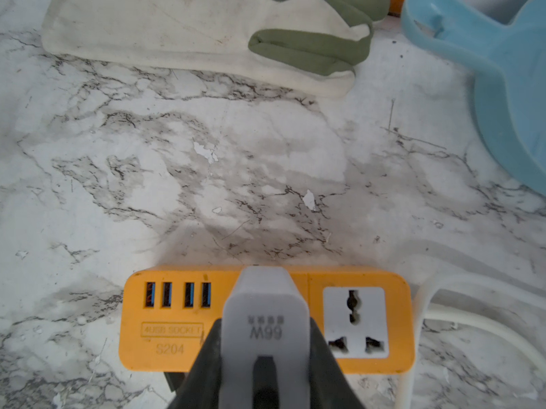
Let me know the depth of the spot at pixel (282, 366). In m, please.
0.071
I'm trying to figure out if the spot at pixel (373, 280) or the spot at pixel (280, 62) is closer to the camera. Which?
spot at pixel (373, 280)
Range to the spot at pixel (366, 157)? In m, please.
0.174
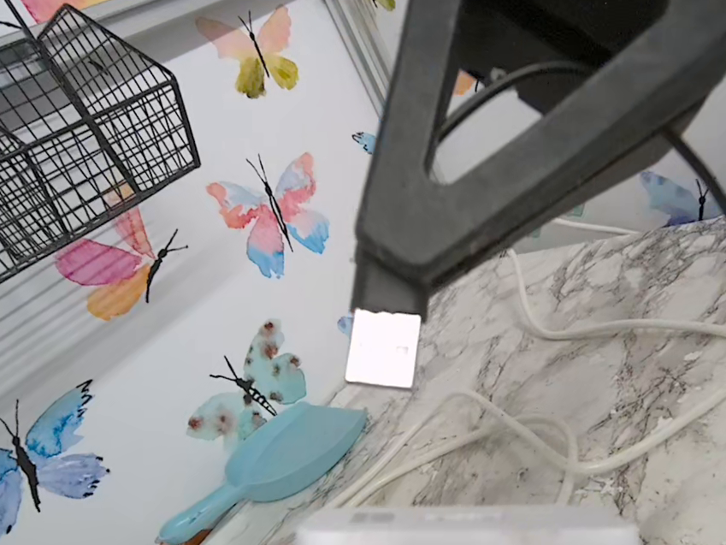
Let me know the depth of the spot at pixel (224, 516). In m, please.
0.561
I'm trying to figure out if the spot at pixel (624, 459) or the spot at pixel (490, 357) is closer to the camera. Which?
spot at pixel (624, 459)
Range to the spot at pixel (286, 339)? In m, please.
0.679
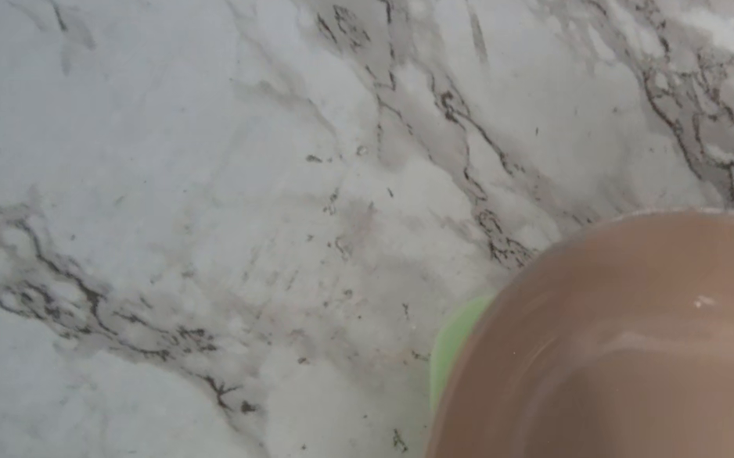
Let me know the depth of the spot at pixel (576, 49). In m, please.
0.175
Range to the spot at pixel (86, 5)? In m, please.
0.181
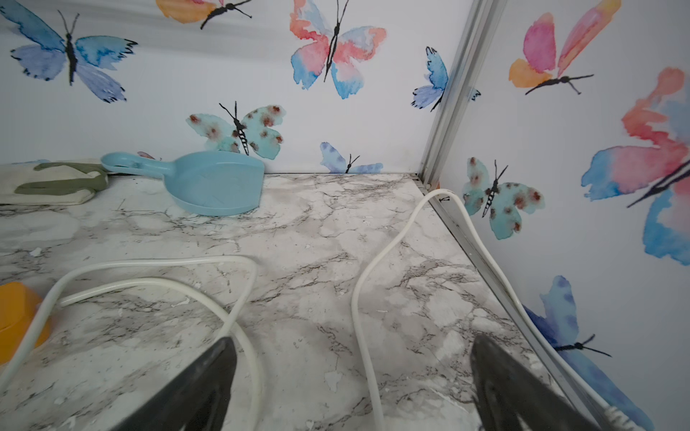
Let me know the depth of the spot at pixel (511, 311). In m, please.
0.292
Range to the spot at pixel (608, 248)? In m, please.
0.271
